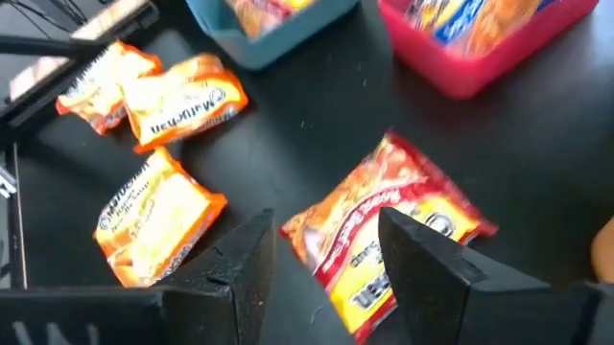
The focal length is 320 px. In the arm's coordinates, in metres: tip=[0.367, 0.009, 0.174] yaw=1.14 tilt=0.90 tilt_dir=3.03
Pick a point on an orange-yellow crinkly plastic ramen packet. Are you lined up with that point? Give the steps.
Orange-yellow crinkly plastic ramen packet: pixel (160, 212)
Where the gripper would land if it went straight down: (397, 287)
Gap right in the image ≈ -0.215 m
Gap up in the image ≈ 0.074 m
Image right, in the arm's axes = (cos(yaw), sin(yaw)) = (cos(1.14), sin(1.14)) = (0.418, 0.909)
Image up, in the arm's axes = (-sin(yaw), cos(yaw)) = (-0.909, 0.418)
Move = gap right × image right + gap up × image up = -0.215 × (0.418, 0.909) + 0.074 × (-0.909, 0.418) = (-0.157, -0.165) m
New position = tip + move = (0.367, 0.009) + (-0.157, -0.165) = (0.210, -0.156) m
Length of the move = √((-0.157)² + (-0.165)²) = 0.228 m
Lined up (within 0.02 m)? 0.228 ≥ 0.02, so no
